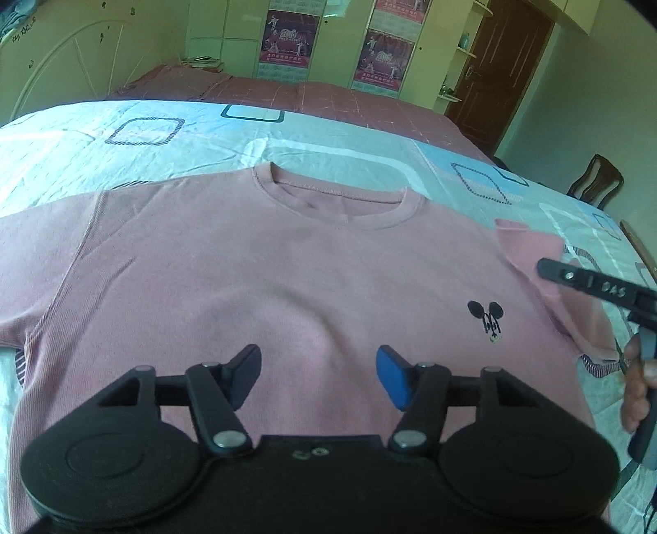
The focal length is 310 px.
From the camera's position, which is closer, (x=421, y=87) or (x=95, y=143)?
(x=95, y=143)

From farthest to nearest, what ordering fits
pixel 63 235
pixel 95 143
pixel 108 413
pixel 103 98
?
pixel 103 98, pixel 95 143, pixel 63 235, pixel 108 413

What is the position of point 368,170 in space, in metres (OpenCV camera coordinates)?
(0.065, -0.152, 0.407)

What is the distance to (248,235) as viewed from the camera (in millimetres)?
265

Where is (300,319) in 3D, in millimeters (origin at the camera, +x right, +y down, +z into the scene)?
(-15, 29, 219)

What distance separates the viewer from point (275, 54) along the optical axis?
1.868 meters

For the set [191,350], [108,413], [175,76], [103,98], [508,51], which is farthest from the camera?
[508,51]

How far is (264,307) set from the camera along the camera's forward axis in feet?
0.718

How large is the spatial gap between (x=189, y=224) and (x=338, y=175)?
205 millimetres

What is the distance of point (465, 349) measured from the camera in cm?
23.7

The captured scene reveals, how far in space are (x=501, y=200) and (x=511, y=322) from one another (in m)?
0.308

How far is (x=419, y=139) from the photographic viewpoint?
1.222 meters

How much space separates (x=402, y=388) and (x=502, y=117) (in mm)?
3752

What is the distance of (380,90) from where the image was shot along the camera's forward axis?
2128 mm

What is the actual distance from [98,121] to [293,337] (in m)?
0.503

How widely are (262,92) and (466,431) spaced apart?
1.757 meters

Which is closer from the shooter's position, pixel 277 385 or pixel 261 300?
pixel 277 385

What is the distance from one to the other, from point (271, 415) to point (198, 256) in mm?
139

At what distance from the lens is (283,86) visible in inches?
60.66

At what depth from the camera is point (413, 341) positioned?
0.231m

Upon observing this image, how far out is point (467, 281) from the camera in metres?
0.292

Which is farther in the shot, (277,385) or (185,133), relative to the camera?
(185,133)

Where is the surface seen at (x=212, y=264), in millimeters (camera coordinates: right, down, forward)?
(-87, -12, 232)
